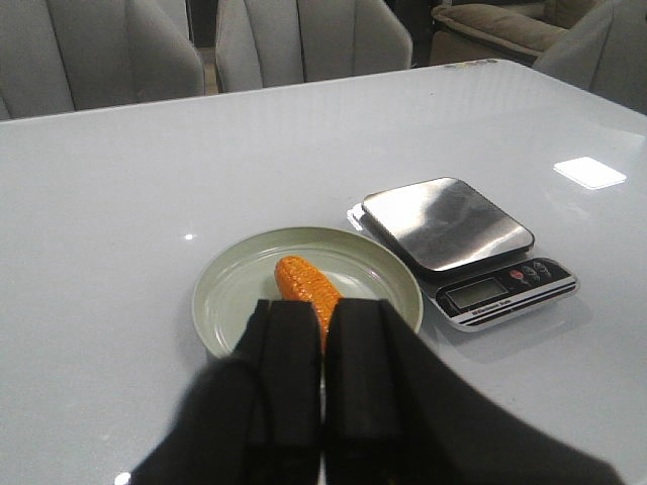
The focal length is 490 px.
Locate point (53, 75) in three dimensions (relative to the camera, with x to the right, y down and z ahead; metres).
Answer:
(-0.543, -0.290, 1.002)

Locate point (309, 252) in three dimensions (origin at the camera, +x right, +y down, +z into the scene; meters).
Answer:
(-0.015, 0.033, 0.507)

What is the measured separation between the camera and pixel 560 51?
40.80 inches

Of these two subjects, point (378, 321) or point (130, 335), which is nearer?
point (378, 321)

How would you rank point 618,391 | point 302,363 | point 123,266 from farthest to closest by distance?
point 123,266, point 618,391, point 302,363

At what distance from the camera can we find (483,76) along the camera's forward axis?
3.321ft

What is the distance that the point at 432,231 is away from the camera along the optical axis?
497mm

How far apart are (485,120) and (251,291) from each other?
55.1cm

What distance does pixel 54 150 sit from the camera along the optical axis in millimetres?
697

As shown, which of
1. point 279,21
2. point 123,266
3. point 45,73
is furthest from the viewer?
point 279,21

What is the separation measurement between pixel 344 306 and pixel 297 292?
307 mm

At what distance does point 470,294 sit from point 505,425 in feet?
1.285

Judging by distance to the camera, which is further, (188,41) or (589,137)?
(188,41)

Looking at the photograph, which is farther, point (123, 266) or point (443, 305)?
point (123, 266)

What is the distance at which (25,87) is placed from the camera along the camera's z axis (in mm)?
968

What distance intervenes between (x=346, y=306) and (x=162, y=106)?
0.806 m

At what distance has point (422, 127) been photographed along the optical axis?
79.9cm

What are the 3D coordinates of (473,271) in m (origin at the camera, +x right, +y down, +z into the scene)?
(0.140, 0.048, 0.465)

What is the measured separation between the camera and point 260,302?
0.113 metres

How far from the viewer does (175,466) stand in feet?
0.207

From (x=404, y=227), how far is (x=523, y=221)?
17.6 cm

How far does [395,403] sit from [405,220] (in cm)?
43.6

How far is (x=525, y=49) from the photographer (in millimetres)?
1561
